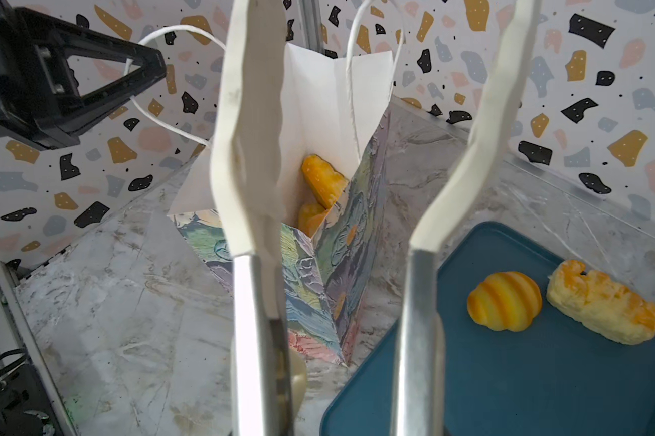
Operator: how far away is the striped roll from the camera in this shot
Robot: Approx. 40.6 centimetres
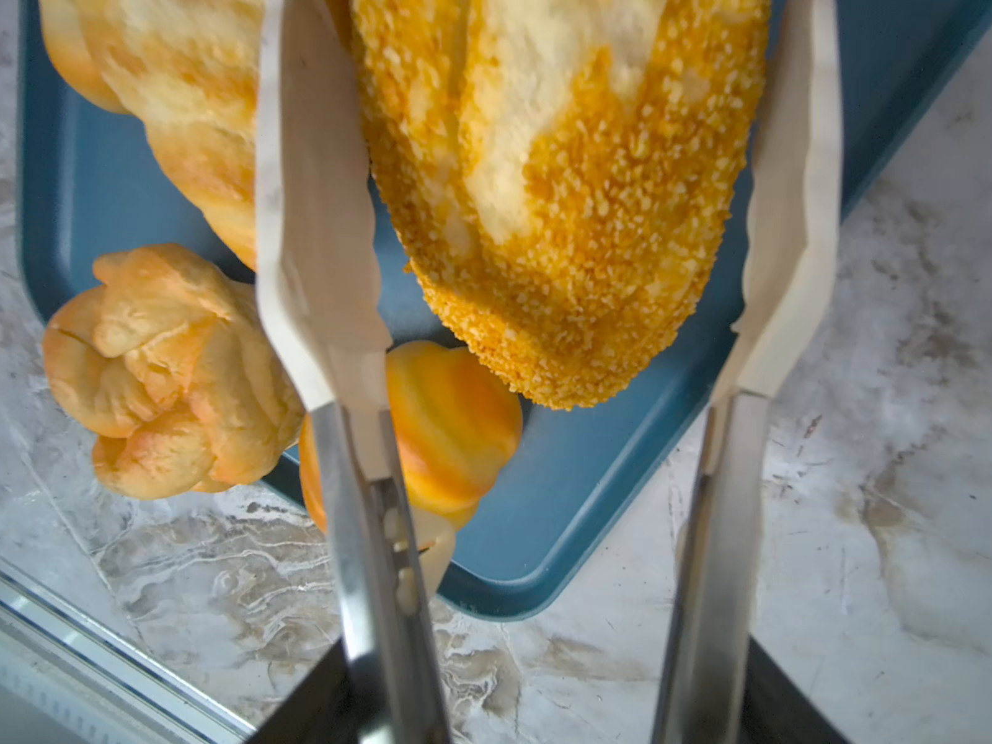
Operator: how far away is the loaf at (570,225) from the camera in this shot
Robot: Approx. 7.7 centimetres
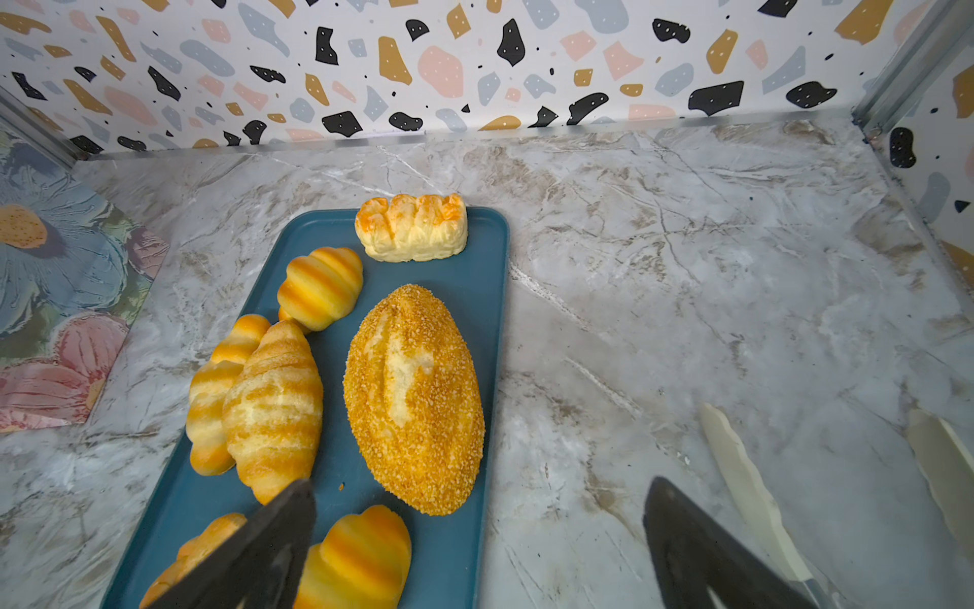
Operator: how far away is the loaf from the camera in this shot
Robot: Approx. 23.0 centimetres
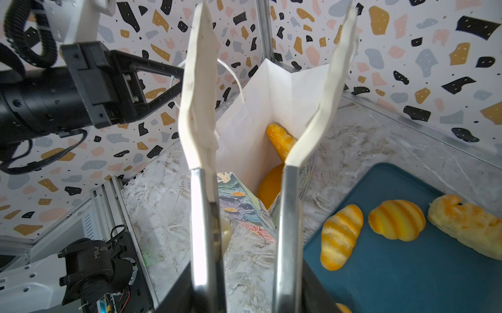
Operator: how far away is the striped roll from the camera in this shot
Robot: Approx. 33.5 centimetres
